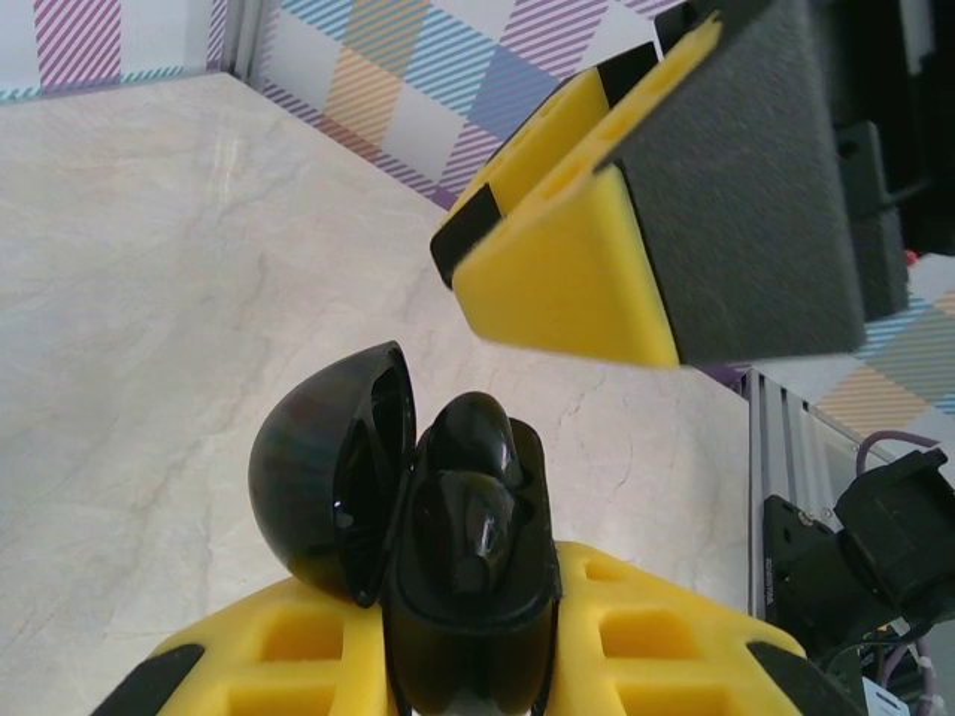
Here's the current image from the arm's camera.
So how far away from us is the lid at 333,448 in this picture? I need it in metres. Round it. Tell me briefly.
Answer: The z-distance from the camera to the lid at 333,448 is 0.07 m.
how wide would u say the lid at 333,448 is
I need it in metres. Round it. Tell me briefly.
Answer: Width-wise, the lid at 333,448 comes in at 0.02 m.
